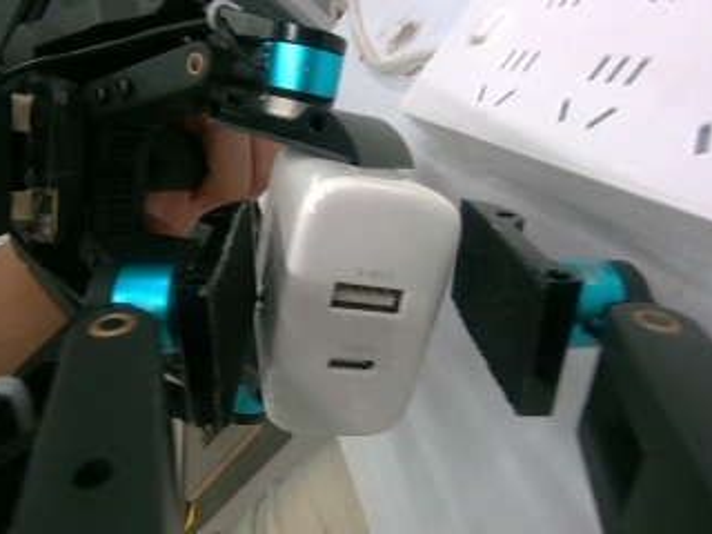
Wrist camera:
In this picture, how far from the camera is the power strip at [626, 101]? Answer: approximately 129 millimetres
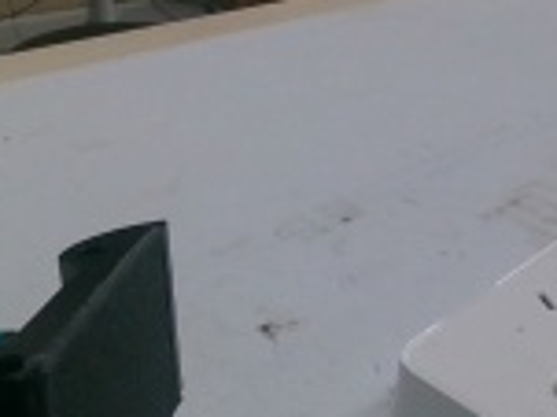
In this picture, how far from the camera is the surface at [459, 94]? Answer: approximately 442 millimetres
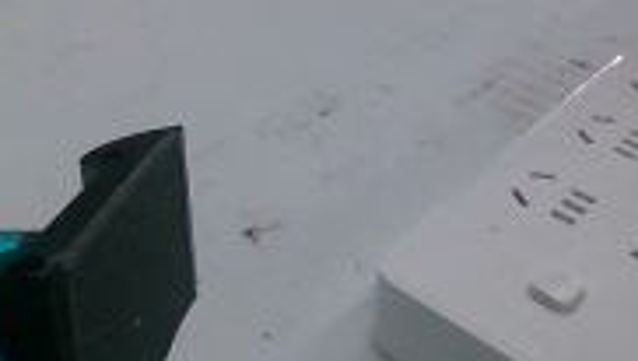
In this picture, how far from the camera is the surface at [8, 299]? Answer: approximately 71 millimetres
